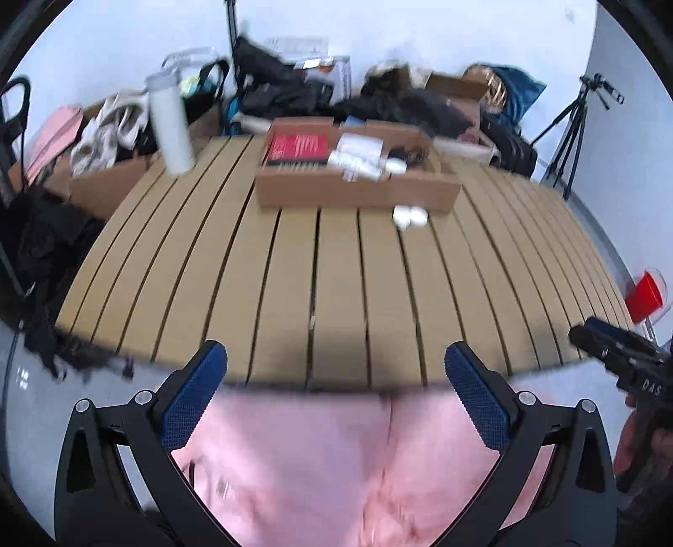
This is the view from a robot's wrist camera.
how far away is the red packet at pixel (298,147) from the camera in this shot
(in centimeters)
42.8 cm or so.
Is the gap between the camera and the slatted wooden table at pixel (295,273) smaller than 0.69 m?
yep
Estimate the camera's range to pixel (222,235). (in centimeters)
33.7 cm, roughly.
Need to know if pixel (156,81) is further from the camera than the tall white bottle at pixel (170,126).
nope
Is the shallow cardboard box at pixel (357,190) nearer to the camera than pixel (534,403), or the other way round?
Pixel (534,403) sits closer.
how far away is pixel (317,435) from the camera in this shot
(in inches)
That's 7.4 in.
